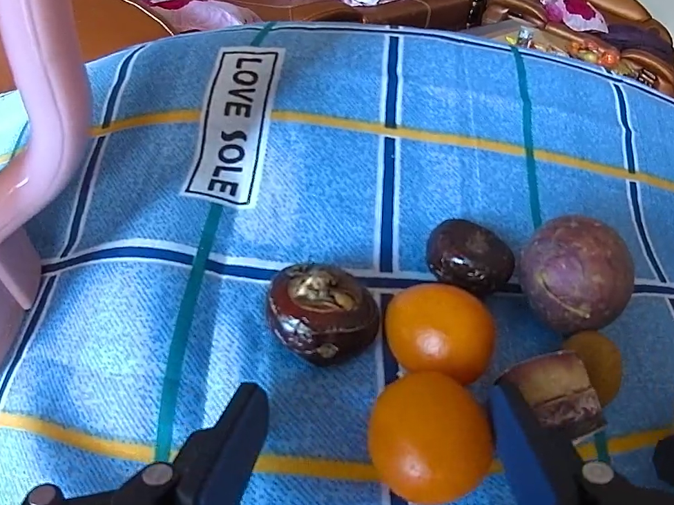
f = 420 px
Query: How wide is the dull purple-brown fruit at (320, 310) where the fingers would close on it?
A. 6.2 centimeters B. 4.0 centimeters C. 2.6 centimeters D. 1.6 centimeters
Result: B. 4.0 centimeters
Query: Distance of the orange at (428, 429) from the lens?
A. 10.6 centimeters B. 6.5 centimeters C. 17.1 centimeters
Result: A. 10.6 centimeters
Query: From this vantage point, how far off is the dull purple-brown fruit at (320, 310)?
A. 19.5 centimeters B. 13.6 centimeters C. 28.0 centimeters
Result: B. 13.6 centimeters
